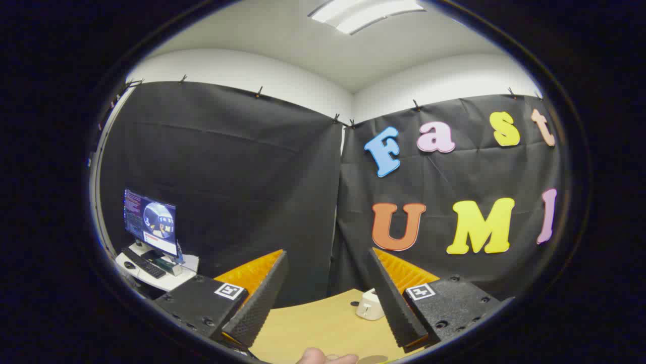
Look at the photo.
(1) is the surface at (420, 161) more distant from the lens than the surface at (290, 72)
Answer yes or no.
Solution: No
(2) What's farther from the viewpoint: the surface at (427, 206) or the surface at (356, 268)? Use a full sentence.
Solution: Of the two, the surface at (427, 206) and the surface at (356, 268), the farther is the surface at (356, 268).
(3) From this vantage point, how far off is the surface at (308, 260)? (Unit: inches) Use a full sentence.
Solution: The camera's distance to the surface at (308, 260) comes out to 34.6 inches.
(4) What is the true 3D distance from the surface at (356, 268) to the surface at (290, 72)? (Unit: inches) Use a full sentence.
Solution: The surface at (356, 268) and the surface at (290, 72) sit about 87.5 inches from each other.
